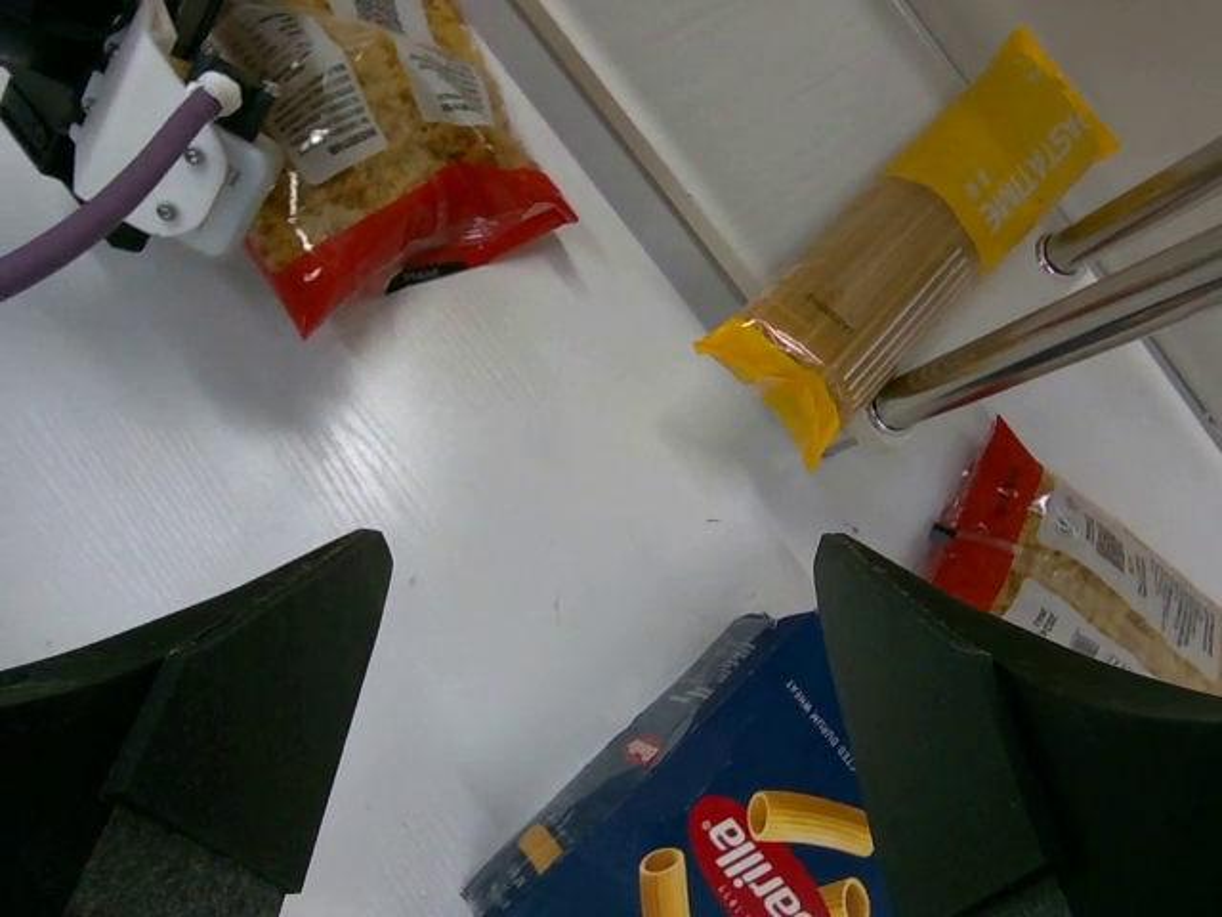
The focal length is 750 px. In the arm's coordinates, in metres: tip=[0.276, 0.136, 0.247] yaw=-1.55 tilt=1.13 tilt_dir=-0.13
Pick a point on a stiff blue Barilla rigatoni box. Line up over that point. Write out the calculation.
Stiff blue Barilla rigatoni box: at (718, 807)
Spot straight below the gripper: (480, 599)
Error right in the picture ≈ 0.096 m
Error up in the picture ≈ -0.087 m
Picture right, in the arm's axes = (cos(yaw), sin(yaw)) = (cos(-1.55), sin(-1.55)) = (0.021, -1.000)
Picture up, in the arm's axes = (-sin(yaw), cos(yaw)) = (1.000, 0.021)
Move = error right × picture right + error up × picture up = 0.096 × (0.021, -1.000) + (-0.087) × (1.000, 0.021) = (-0.085, -0.098) m
Target = tip + move = (0.276, 0.136) + (-0.085, -0.098) = (0.191, 0.038) m
Distance to move = √((-0.085)² + (-0.098)²) = 0.130 m
Already lined up (within 0.02 m)? 0.130 ≥ 0.02, so no
